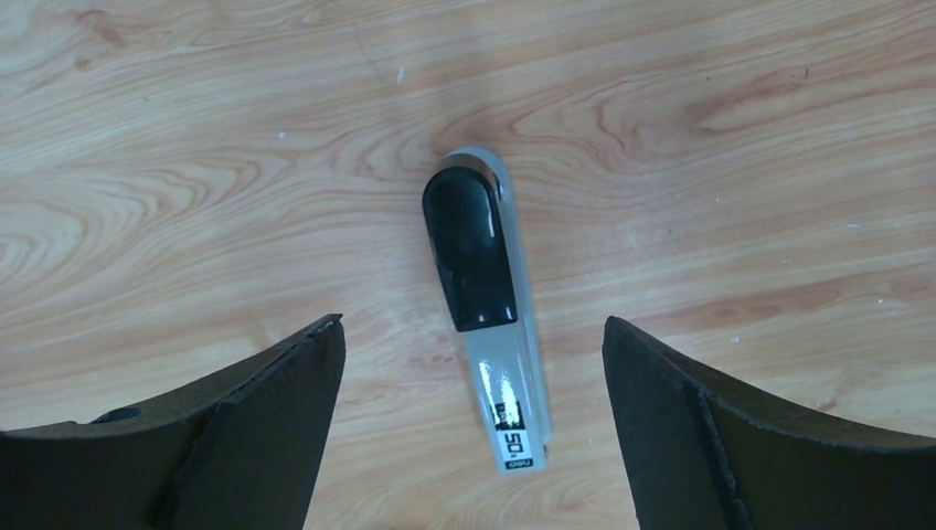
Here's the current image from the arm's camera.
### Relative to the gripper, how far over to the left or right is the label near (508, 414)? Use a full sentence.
The TCP must translate sideways to align with the label near (508, 414), by 0.015 m to the right.

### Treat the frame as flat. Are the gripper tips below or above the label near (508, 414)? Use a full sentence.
In the frame, the gripper tips are above the label near (508, 414).

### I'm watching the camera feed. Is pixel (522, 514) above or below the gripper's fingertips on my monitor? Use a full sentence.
Pixel (522, 514) appears below the gripper's fingertips in the photo.

